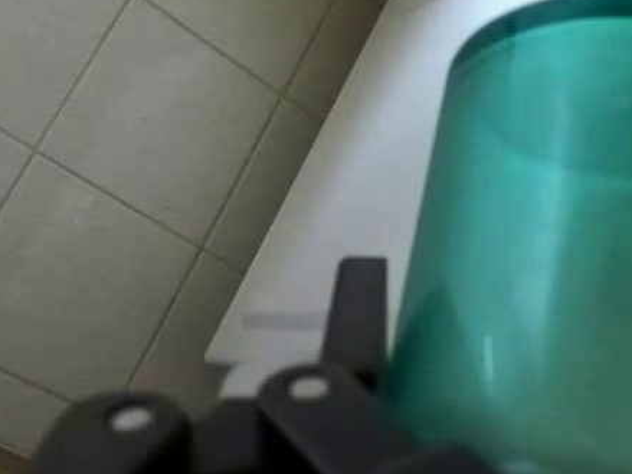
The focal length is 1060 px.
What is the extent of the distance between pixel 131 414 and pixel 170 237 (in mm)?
511

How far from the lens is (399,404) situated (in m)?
0.146

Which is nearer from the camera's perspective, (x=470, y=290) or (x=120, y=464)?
(x=120, y=464)

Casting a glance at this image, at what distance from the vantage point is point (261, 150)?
2.125ft

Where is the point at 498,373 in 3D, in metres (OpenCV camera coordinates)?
(0.024, 0.018, 0.137)

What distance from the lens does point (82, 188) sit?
0.598 m

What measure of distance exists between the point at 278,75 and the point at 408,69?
12.2cm

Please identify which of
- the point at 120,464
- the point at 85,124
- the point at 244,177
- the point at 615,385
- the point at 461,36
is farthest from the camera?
the point at 244,177

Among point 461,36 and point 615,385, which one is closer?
point 615,385

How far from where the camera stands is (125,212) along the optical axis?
23.99 inches

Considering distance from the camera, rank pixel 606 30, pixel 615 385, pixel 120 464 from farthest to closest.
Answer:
pixel 606 30, pixel 615 385, pixel 120 464

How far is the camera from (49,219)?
58.9cm

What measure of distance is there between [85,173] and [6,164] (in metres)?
0.042

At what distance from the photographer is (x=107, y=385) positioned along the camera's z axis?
60.8cm

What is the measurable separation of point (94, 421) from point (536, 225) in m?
0.066

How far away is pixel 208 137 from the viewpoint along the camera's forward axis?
63.2 cm

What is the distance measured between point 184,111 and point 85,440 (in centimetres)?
52.4

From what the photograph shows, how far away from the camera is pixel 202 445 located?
119 mm

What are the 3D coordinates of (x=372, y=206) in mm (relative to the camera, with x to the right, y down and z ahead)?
(28, -15, 513)

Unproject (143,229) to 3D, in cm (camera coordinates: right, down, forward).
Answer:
(-9.7, -0.5, 61.5)

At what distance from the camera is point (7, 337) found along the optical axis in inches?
22.84

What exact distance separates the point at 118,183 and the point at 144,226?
2.9cm

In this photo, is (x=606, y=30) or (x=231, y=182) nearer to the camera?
(x=606, y=30)
